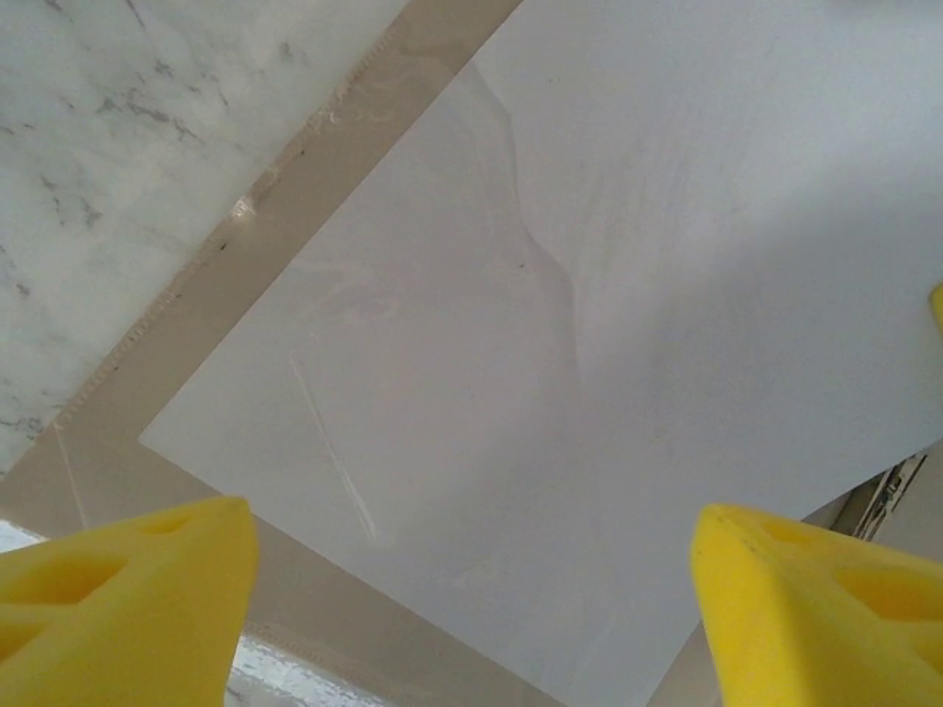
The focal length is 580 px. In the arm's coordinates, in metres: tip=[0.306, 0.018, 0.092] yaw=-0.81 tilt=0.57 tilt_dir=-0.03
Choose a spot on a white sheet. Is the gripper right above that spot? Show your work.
White sheet: pixel (619, 295)
Where the gripper would land: (362, 420)
Gap right in the picture ≈ 0.088 m
Gap up in the picture ≈ 0.036 m
Picture right, in the arm's axes = (cos(yaw), sin(yaw)) = (cos(-0.81), sin(-0.81)) = (0.689, -0.724)
Picture up, in the arm's axes = (-sin(yaw), cos(yaw)) = (0.724, 0.689)
Move = gap right × picture right + gap up × picture up = 0.088 × (0.689, -0.724) + 0.036 × (0.724, 0.689) = (0.087, -0.039) m
Target = tip + move = (0.306, 0.018) + (0.087, -0.039) = (0.393, -0.021) m
Length of the move = √(0.087² + (-0.039)²) = 0.095 m
Lined up (within 0.02 m)? 0.095 ≥ 0.02, so no
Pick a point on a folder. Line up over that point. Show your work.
Folder: pixel (370, 103)
Where the gripper would land: (362, 420)
Gap right in the picture ≈ 0.003 m
Gap up in the picture ≈ 0.089 m
Picture right, in the arm's axes = (cos(yaw), sin(yaw)) = (cos(-0.81), sin(-0.81)) = (0.689, -0.724)
Picture up, in the arm's axes = (-sin(yaw), cos(yaw)) = (0.724, 0.689)
Move = gap right × picture right + gap up × picture up = 0.003 × (0.689, -0.724) + 0.089 × (0.724, 0.689) = (0.067, 0.059) m
Target = tip + move = (0.306, 0.018) + (0.067, 0.059) = (0.373, 0.077) m
Length of the move = √(0.067² + 0.059²) = 0.089 m
Already lined up (within 0.02 m)? 0.089 ≥ 0.02, so no
